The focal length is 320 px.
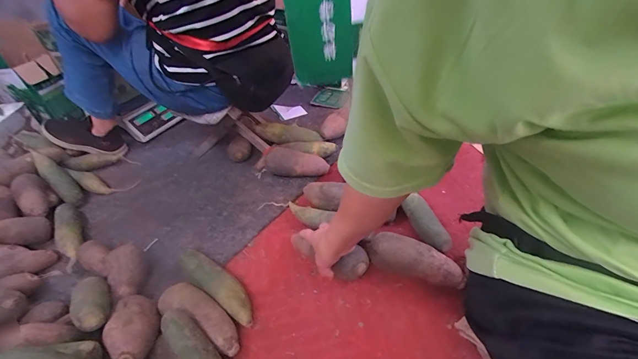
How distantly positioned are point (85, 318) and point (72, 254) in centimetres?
29.1

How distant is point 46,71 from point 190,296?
113.6 cm

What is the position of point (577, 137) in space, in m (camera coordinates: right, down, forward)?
(0.125, -0.020, 0.156)

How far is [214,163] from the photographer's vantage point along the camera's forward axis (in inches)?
40.03

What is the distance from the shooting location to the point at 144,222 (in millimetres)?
820

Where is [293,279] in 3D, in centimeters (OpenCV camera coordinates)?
(-5.2, 20.5, 65.8)

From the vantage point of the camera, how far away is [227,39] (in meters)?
0.722

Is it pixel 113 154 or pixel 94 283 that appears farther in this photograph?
pixel 113 154

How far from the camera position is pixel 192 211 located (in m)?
0.842

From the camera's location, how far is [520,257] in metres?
0.255

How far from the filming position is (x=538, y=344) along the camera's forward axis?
0.215 m

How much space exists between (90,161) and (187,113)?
1.433ft

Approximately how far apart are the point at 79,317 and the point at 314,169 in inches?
22.50

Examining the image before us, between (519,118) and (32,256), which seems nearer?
(519,118)

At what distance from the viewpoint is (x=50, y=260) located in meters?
0.748

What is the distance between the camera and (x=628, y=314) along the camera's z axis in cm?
19.0

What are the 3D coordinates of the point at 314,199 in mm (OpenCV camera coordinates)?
(-10, 46, 763)

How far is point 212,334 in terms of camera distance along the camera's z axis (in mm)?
532

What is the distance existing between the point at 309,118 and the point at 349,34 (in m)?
0.690

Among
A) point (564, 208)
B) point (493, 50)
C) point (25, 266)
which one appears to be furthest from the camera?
point (25, 266)

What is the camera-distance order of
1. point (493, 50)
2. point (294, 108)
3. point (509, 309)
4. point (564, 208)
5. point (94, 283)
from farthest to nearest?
point (294, 108), point (94, 283), point (509, 309), point (564, 208), point (493, 50)

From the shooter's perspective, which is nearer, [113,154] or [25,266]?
[25,266]

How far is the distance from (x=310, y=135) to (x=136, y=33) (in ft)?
1.692
